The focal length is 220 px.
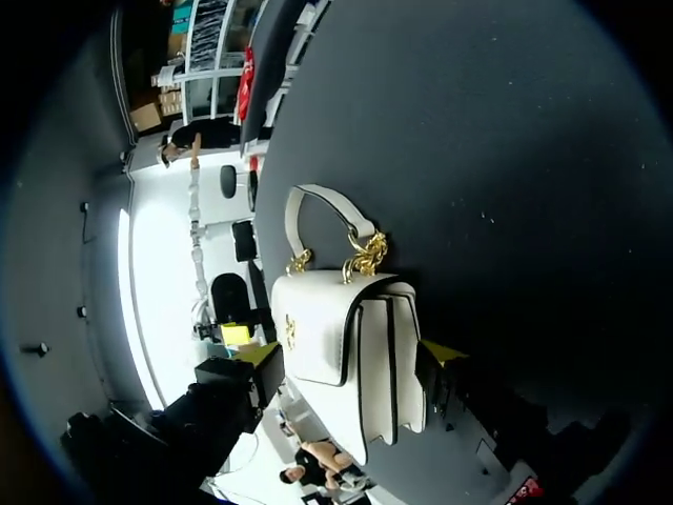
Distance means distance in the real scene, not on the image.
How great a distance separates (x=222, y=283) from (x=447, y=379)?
35.1cm

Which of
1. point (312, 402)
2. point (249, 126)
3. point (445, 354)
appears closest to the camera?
point (445, 354)

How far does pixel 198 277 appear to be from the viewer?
1.668 meters

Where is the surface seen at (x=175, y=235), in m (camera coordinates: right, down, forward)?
(-2.306, -0.341, 2.280)

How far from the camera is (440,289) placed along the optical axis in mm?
113

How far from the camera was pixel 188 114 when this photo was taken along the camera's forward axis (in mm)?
1998

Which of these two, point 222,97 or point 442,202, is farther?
point 222,97

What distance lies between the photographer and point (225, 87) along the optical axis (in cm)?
215.0

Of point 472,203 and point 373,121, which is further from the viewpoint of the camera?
point 373,121

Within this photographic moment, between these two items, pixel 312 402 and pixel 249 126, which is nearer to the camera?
pixel 312 402

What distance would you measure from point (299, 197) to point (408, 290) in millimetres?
200

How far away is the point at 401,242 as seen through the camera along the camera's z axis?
13.4 centimetres

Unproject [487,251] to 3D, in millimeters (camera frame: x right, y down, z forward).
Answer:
(62, -4, 86)

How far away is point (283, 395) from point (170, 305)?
179.6cm

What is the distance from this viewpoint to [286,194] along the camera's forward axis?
329 mm

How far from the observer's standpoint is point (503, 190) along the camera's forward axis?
2.88 inches

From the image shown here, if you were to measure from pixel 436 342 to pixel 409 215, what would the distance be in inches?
3.04

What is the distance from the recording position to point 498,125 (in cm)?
6.5

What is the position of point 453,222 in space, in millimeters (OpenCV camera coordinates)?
(51, -19, 99)

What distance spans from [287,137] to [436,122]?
0.273 metres

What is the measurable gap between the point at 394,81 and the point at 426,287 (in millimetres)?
132

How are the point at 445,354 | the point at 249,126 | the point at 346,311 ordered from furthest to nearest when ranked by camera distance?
the point at 249,126, the point at 346,311, the point at 445,354

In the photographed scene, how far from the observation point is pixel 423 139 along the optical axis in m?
0.103
